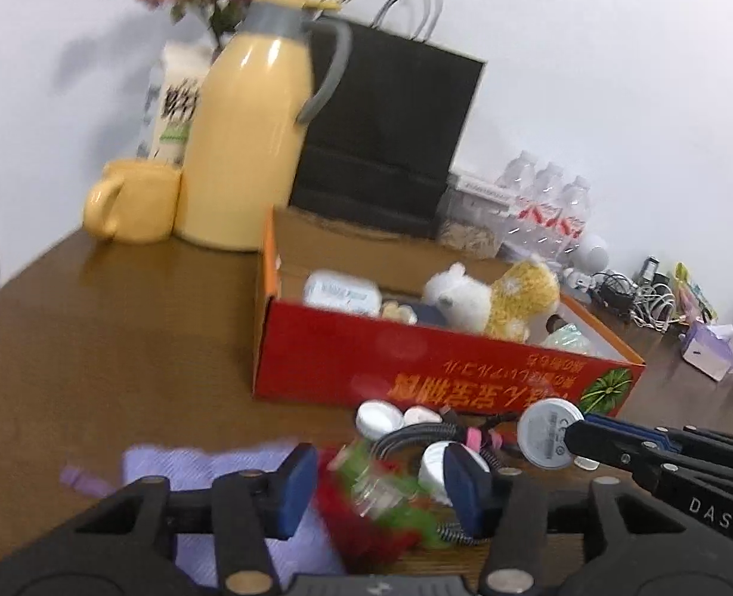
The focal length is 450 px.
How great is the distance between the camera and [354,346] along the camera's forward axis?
26.5 centimetres

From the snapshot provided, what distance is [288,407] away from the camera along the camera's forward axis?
275mm

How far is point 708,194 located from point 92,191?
120.4 centimetres

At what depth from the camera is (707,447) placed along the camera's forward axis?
17.5 centimetres

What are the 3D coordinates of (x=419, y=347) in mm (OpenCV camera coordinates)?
(33, 31, 275)

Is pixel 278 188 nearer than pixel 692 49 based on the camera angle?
Yes

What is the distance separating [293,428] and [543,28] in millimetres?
793

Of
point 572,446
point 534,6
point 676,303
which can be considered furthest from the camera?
point 676,303

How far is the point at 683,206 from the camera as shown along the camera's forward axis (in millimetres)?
837

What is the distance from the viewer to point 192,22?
598 mm

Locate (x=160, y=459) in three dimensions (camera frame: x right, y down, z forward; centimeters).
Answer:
(-10.1, 7.6, 19.0)

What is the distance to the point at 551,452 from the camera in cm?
22.4

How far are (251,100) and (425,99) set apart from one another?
0.892 ft

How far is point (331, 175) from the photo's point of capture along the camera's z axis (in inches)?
24.76

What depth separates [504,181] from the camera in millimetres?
766

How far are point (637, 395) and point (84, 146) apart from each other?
3.071 feet

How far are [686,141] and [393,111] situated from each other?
70.5cm

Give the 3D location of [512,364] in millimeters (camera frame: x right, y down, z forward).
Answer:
(102, 45, 298)

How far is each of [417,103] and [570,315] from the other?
36.8 centimetres

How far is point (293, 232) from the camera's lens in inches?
18.08

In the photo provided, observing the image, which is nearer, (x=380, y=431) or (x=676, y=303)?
(x=380, y=431)

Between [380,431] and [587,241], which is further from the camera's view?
[587,241]

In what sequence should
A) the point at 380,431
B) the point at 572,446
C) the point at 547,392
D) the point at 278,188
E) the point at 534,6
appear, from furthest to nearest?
1. the point at 534,6
2. the point at 278,188
3. the point at 547,392
4. the point at 380,431
5. the point at 572,446
